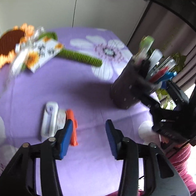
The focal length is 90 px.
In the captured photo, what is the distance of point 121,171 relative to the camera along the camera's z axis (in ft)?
0.46

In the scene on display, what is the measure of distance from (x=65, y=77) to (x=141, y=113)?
205 millimetres

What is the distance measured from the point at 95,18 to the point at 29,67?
22.84 inches

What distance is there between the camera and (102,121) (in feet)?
0.59

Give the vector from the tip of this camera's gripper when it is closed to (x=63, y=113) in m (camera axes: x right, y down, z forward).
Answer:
(-0.051, -0.007, 0.028)

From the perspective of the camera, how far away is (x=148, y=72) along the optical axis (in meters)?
0.11

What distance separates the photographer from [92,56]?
225mm

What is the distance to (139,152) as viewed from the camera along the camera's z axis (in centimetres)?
6.7

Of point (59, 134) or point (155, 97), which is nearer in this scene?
point (59, 134)

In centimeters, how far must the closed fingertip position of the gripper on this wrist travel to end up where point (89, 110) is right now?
5.4

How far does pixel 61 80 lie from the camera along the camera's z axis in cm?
19.5

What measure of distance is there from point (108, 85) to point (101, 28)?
594 mm

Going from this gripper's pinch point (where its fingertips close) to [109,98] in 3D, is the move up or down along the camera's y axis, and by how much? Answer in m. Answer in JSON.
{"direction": "up", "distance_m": 0.035}

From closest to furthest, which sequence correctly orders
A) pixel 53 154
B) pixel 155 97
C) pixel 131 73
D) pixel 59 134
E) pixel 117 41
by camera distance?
pixel 53 154
pixel 59 134
pixel 131 73
pixel 155 97
pixel 117 41

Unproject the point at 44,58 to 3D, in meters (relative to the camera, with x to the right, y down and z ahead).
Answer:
(-0.125, -0.094, 0.180)

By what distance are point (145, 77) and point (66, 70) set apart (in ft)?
0.57

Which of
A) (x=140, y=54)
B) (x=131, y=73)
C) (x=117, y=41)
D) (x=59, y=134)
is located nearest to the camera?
(x=59, y=134)

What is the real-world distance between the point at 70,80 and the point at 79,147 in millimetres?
143

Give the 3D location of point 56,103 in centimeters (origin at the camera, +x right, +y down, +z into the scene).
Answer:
(-8.2, 1.0, 17.1)

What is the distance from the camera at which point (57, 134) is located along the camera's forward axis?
84mm

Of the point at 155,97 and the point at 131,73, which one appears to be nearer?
the point at 131,73

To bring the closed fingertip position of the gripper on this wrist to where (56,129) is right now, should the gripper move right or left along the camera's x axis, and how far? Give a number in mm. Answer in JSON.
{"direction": "left", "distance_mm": 60}

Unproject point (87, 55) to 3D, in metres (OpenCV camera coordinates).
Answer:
(-0.025, -0.111, 0.222)

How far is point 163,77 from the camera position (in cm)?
11.0

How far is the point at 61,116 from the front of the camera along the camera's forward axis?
0.506ft

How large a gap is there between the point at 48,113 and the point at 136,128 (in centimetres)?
18.6

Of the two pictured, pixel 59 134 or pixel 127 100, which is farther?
pixel 127 100
